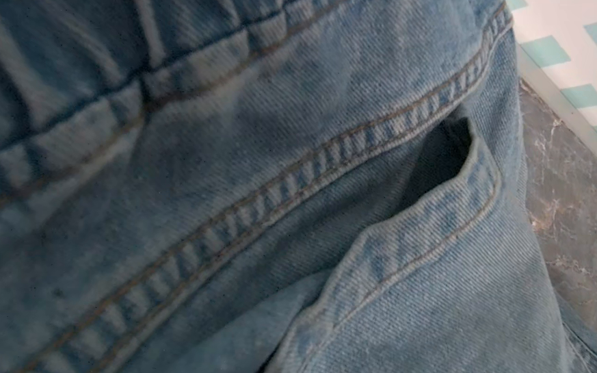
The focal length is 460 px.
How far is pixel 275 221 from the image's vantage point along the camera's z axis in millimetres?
116

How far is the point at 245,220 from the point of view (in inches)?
4.47

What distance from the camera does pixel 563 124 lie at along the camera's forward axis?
0.909 feet

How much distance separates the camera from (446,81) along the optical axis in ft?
0.440

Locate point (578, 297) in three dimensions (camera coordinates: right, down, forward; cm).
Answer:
(19.0, 7.1, 28.4)

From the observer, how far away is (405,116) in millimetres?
126

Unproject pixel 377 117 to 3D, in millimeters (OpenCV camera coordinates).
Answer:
(22, -18, 122)

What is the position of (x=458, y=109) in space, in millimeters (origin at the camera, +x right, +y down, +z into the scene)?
(52, -23, 142)

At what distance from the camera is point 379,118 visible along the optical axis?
0.122 metres

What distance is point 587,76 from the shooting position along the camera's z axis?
0.949 ft

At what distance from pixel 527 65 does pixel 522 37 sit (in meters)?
0.018

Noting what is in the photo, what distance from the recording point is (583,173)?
11.44 inches

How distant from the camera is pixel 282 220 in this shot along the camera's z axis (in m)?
0.116
